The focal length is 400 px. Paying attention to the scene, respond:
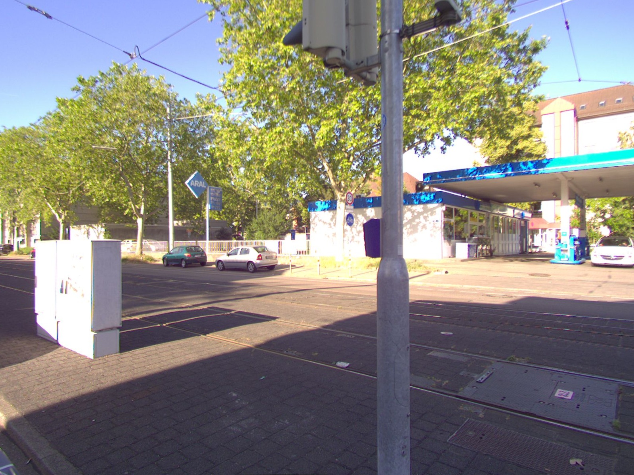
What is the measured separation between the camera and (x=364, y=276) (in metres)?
18.0

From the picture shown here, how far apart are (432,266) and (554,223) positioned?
36240mm

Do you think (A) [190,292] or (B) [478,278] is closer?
(A) [190,292]

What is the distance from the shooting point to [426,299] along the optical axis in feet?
32.0

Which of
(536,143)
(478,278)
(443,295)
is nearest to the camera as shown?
(443,295)

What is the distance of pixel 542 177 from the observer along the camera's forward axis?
2213 cm

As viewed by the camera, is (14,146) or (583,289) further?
(14,146)

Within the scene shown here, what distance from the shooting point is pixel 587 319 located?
716cm

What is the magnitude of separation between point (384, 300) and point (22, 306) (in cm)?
804

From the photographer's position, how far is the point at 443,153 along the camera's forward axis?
69.3 ft

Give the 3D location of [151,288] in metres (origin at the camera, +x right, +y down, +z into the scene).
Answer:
(-5.11, 1.53, 11.87)

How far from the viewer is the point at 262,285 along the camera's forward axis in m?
12.6

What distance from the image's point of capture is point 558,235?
171 feet

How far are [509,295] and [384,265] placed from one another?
8904 mm

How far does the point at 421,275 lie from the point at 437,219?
6.83 metres

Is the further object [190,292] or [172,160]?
[172,160]

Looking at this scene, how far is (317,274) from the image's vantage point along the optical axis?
1955 centimetres

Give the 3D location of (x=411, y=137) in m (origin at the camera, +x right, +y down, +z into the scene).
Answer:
(0.44, -0.46, 1.89)

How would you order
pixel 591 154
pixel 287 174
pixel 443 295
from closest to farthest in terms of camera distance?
pixel 443 295
pixel 591 154
pixel 287 174

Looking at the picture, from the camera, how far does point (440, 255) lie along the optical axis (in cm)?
2334

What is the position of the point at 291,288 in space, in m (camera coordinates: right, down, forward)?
(-0.78, 1.48, 11.66)

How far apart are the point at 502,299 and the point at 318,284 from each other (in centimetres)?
595

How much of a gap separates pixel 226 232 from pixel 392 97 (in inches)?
2130
